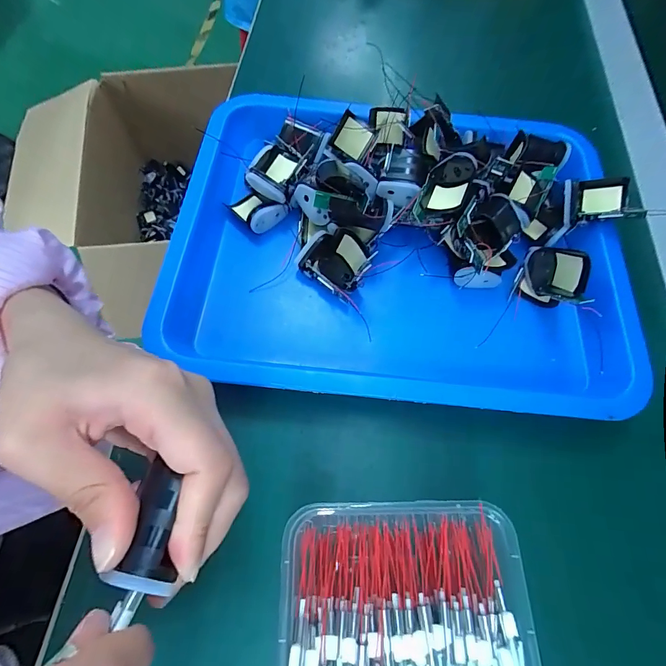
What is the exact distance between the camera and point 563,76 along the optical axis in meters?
0.693

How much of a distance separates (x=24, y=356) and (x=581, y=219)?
0.359m

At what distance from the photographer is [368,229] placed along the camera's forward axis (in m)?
0.283

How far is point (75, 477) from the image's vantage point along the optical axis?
0.446ft

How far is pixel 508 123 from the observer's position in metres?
0.334

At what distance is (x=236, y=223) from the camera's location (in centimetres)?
31.9

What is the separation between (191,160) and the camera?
1.080 metres

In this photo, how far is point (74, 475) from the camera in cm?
13.6

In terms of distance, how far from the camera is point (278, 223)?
317mm

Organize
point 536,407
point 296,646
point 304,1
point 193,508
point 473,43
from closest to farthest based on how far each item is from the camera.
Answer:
point 193,508 → point 296,646 → point 536,407 → point 304,1 → point 473,43

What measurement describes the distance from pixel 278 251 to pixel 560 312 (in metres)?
0.224

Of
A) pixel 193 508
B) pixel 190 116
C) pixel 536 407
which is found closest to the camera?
pixel 193 508

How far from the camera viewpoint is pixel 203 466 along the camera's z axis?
137mm

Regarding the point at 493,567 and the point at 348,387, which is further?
the point at 348,387

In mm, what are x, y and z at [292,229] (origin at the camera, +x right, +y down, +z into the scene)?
(-33, -84, 313)

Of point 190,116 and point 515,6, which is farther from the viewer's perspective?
point 190,116

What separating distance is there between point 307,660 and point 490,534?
0.100 metres

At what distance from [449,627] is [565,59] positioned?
86.0cm

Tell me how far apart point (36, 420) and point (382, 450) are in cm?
18.7

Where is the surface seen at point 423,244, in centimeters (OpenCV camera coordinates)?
(7.3, -7.1, 30.8)

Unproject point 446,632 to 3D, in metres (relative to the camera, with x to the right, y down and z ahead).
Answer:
(0.052, 0.136, 0.175)

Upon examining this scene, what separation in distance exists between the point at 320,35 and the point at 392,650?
2.471ft

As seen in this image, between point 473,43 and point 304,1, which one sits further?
point 473,43
